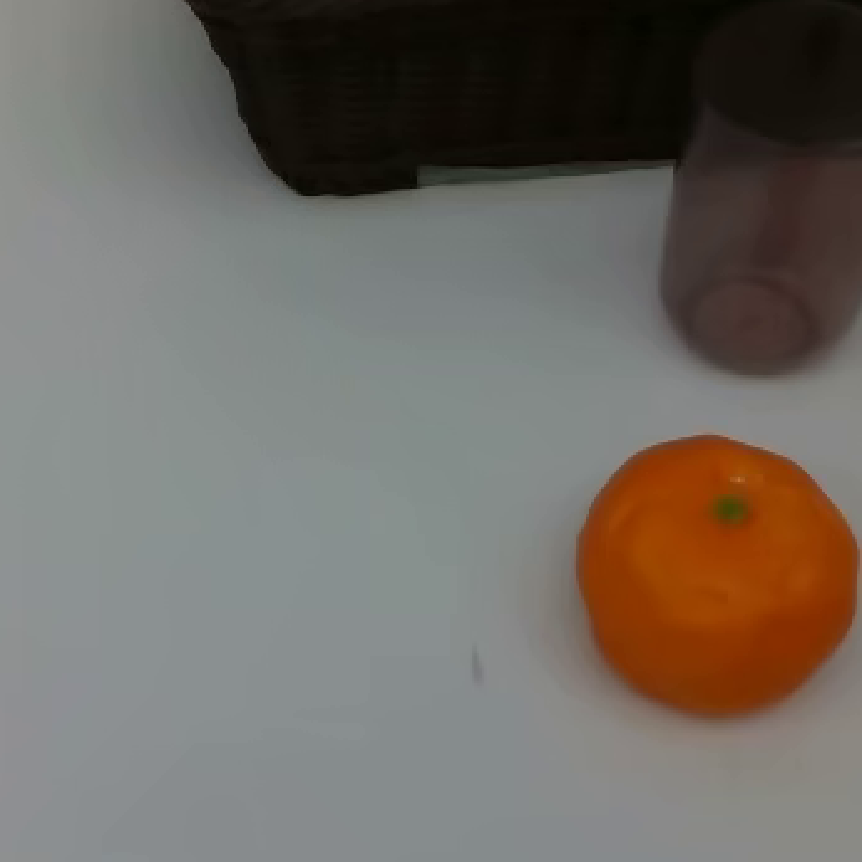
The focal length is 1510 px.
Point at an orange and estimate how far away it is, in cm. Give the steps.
Position in the image: (719, 572)
Edges: (612, 475), (811, 673)
Span in the image = sqrt((811 - 612)^2 + (673 - 475)^2) = 281 px
True span: about 7.5 cm
Depth = focal length * true span / span in the image = 1510 * 7.5 / 281 = 40.3 cm
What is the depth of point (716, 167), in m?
0.44
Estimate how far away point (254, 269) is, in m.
0.53
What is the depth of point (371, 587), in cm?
45.2
